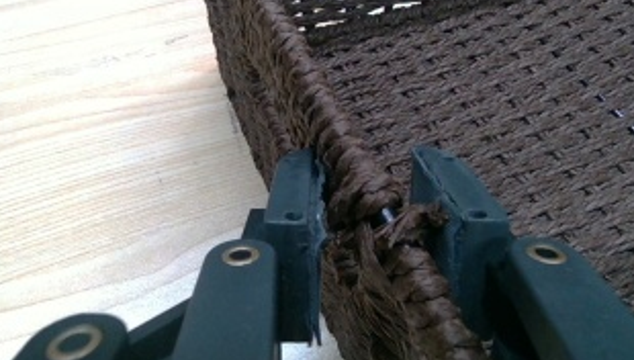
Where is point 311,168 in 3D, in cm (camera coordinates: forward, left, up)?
(9.3, 0.1, 0.2)

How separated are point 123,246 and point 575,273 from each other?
0.601ft

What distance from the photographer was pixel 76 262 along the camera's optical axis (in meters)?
0.196

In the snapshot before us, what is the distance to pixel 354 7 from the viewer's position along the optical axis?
0.244 meters

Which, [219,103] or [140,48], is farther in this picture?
[140,48]

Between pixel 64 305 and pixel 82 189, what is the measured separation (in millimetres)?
56

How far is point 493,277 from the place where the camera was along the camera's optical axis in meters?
0.075

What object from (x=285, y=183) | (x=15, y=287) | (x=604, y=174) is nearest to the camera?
(x=285, y=183)

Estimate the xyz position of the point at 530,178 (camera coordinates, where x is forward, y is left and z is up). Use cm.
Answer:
(21.1, -10.2, 0.1)

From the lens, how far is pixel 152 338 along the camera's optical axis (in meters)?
0.067

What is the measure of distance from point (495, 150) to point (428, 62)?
0.064 meters

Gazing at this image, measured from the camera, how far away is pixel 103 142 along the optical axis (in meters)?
0.227

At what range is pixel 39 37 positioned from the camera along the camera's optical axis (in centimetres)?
26.5

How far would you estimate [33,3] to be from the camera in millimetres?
281

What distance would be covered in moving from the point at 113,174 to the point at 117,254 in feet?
0.140

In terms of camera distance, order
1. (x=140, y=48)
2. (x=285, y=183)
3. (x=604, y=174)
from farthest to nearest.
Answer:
(x=140, y=48) → (x=604, y=174) → (x=285, y=183)

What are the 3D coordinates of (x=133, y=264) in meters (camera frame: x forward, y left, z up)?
(0.195, 0.080, -0.037)

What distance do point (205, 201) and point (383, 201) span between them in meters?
0.144

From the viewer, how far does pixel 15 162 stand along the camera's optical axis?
0.221m

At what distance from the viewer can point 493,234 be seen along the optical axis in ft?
0.249

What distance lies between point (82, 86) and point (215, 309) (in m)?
0.231

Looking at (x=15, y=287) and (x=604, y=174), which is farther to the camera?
(x=604, y=174)
